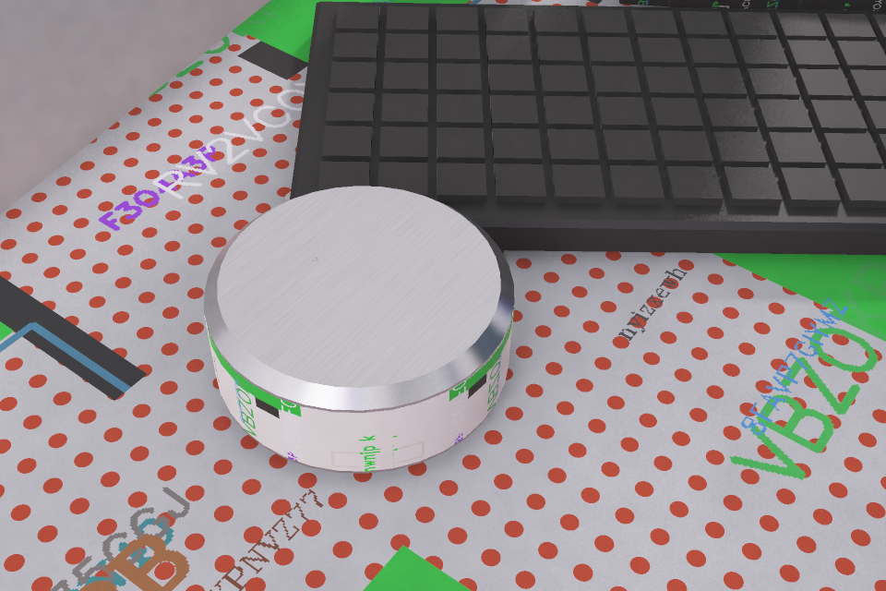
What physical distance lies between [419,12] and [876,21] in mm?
177

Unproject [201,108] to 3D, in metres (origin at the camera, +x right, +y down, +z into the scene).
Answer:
(-0.089, -0.069, 0.412)

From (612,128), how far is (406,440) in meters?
0.151

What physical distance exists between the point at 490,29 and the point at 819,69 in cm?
12.2

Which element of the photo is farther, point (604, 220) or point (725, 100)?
point (725, 100)

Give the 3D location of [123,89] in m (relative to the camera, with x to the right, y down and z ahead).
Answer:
(-0.115, -0.074, 0.402)

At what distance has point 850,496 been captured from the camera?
0.982 feet

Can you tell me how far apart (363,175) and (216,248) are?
0.053m

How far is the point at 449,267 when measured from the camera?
1.007 ft

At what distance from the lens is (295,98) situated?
16.44 inches

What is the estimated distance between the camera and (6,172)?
36.5 cm

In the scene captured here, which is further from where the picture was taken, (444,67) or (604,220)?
(444,67)

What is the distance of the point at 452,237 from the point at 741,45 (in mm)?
169

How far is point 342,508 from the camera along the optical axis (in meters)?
0.293

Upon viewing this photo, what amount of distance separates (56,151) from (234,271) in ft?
0.385

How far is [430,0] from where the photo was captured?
1.533 ft

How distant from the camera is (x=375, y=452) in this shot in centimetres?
29.0

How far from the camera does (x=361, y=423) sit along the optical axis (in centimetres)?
28.0

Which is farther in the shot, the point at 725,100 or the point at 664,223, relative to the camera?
the point at 725,100

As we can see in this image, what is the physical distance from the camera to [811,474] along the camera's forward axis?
0.998 ft

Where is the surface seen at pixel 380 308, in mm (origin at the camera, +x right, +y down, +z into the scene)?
(-17, 4, 295)
